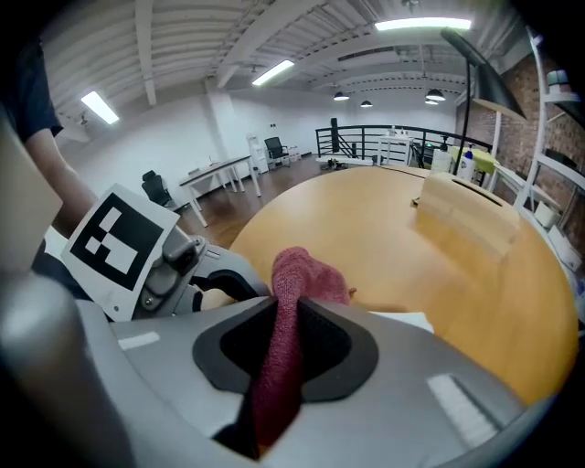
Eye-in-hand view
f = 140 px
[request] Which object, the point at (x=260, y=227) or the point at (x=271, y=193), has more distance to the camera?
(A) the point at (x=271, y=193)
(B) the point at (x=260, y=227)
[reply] A
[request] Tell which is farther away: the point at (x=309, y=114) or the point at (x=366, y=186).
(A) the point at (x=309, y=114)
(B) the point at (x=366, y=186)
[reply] A
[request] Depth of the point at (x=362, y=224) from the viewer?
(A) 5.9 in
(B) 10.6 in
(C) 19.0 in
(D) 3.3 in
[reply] B
